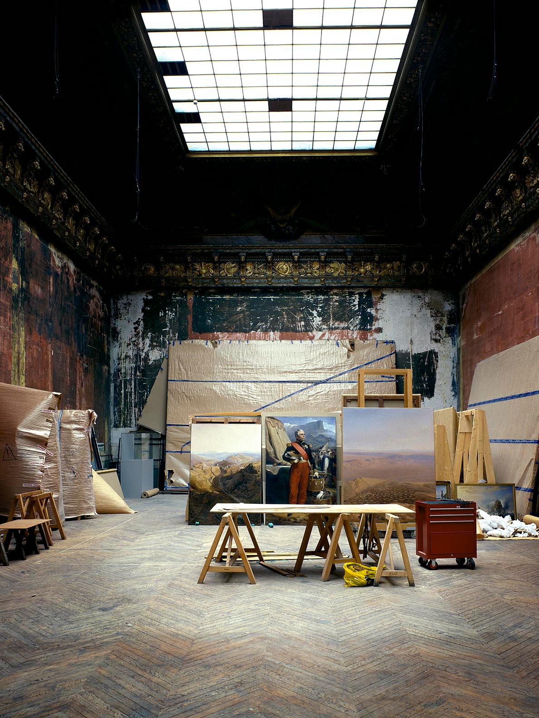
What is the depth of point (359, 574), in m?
4.852
